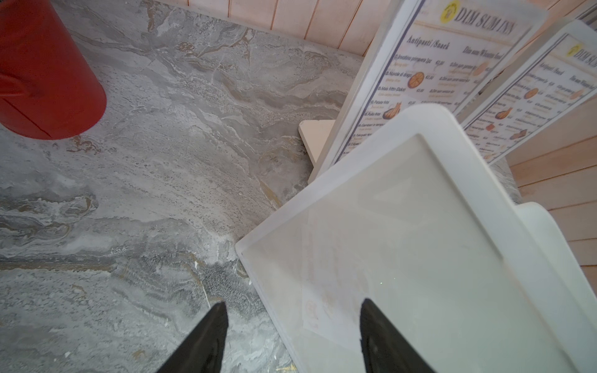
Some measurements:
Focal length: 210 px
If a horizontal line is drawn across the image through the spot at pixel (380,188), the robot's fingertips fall below it.
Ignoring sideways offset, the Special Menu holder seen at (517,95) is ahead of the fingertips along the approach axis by 23.3 cm.
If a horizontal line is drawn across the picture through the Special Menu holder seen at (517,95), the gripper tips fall below it.
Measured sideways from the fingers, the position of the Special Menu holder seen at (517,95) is 29.2 cm to the right.
